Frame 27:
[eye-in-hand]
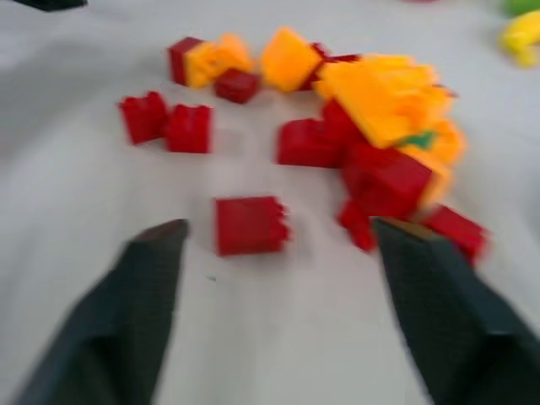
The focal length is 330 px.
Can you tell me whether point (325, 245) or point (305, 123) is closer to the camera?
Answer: Point (325, 245)
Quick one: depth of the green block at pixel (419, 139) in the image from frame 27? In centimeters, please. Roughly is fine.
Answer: 20 cm
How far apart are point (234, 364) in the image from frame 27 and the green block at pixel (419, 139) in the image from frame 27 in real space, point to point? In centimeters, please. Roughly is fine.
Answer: 16 cm
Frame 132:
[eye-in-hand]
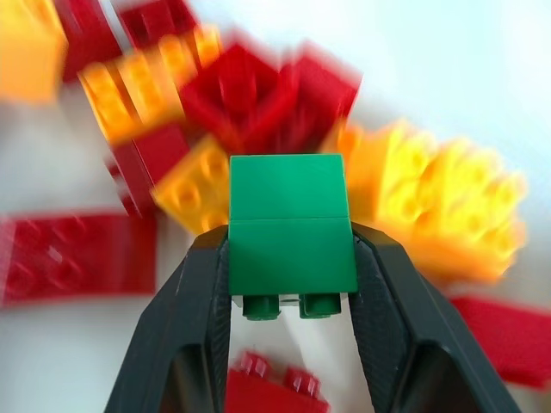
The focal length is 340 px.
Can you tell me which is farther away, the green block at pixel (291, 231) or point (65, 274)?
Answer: Point (65, 274)
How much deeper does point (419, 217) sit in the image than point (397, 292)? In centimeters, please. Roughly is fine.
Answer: 4 cm
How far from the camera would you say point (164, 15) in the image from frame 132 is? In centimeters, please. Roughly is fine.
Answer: 15 cm
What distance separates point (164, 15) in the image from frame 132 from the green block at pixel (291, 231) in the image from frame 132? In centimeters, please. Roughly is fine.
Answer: 12 cm
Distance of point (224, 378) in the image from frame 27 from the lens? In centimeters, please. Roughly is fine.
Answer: 13 cm
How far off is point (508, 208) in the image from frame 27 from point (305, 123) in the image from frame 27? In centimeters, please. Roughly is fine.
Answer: 14 cm
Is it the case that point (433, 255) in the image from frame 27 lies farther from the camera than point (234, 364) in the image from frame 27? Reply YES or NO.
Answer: NO
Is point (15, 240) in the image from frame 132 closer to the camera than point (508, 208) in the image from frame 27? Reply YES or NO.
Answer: YES
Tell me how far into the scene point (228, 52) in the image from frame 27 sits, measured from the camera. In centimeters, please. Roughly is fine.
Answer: 26 cm
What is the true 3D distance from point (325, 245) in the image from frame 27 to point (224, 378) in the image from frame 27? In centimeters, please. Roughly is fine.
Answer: 9 cm
